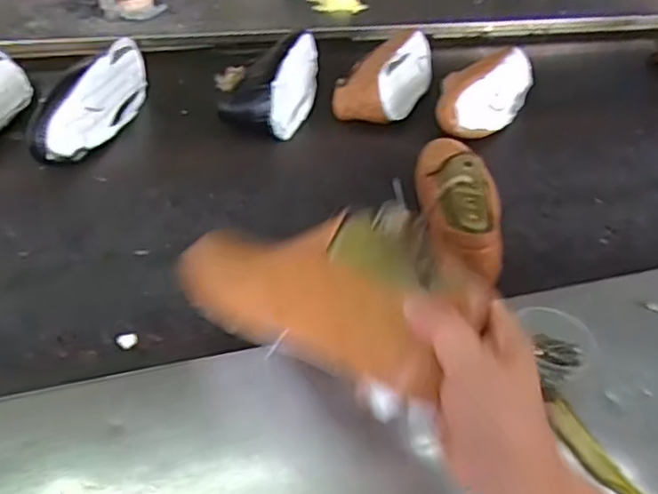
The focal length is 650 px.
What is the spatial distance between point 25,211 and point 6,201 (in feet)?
0.098

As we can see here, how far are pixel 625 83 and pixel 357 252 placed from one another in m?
0.990

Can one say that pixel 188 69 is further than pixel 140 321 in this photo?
Yes

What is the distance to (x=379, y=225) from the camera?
42.3 cm

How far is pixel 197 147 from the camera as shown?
83.6 cm

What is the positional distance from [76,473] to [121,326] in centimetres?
17.9

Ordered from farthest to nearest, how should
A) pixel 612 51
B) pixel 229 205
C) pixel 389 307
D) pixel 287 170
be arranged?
pixel 612 51
pixel 287 170
pixel 229 205
pixel 389 307

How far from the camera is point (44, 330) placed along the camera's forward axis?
1.864 ft

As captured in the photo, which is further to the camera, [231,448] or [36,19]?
[36,19]

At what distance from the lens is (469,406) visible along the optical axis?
0.353 metres

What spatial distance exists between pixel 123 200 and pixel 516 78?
589mm

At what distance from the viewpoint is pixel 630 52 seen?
1.258 metres

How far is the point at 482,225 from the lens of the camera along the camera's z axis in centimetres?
62.0

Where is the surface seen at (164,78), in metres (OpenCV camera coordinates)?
(-0.249, -0.254, 0.979)

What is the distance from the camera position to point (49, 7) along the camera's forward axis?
1.095 meters

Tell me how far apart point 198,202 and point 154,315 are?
0.184 m

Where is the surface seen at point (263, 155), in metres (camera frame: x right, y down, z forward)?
(-0.085, -0.119, 0.841)

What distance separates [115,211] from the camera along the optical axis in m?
0.709

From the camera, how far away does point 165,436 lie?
0.454 metres

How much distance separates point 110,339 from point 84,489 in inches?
6.87

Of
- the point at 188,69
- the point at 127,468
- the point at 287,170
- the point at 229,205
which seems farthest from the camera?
the point at 188,69

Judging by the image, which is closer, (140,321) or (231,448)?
(231,448)

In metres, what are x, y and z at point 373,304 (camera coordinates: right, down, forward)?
(0.027, 0.035, 0.397)
